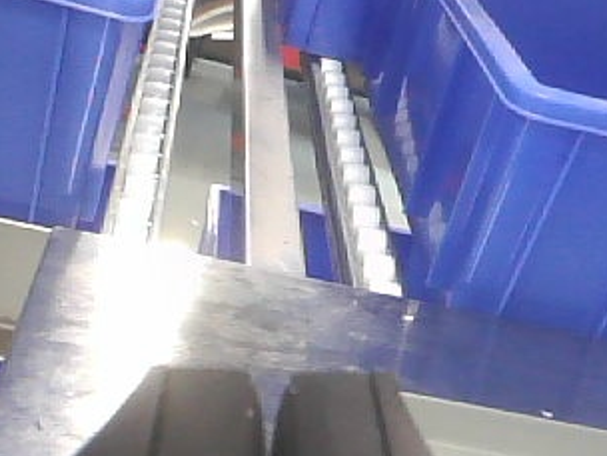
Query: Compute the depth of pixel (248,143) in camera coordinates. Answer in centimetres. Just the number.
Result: 64.7
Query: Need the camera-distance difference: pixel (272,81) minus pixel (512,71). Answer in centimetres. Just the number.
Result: 22.7
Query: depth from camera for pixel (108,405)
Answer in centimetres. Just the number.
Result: 39.3
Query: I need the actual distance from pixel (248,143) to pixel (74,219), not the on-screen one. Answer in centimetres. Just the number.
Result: 13.2
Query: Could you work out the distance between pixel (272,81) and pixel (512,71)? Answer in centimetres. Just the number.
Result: 26.8
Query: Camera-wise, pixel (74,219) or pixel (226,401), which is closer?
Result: pixel (226,401)
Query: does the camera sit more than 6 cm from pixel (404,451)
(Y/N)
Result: Y
